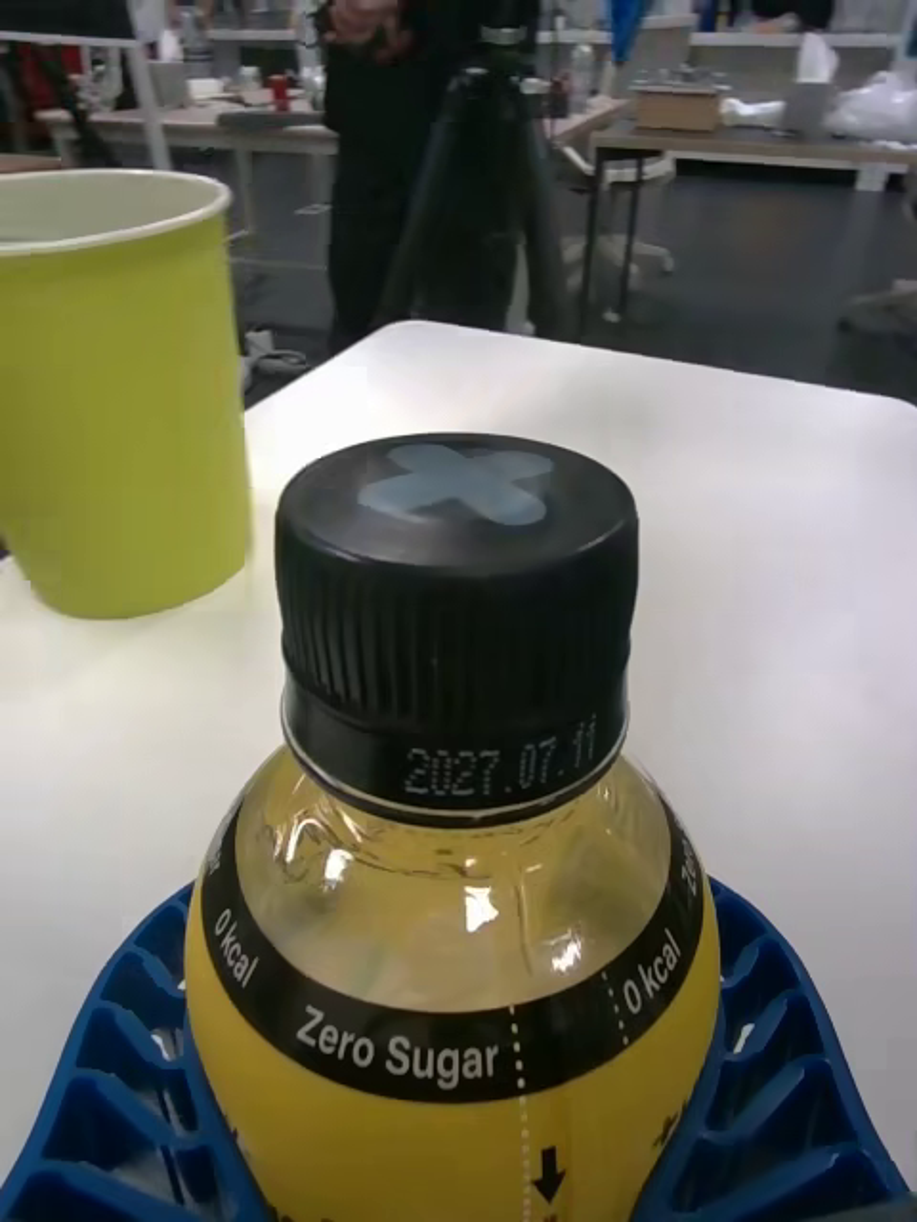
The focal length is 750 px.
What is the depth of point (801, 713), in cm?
42.1
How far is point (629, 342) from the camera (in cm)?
304.0
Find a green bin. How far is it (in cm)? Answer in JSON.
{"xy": [115, 384], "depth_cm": 38.9}
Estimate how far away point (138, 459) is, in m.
0.422
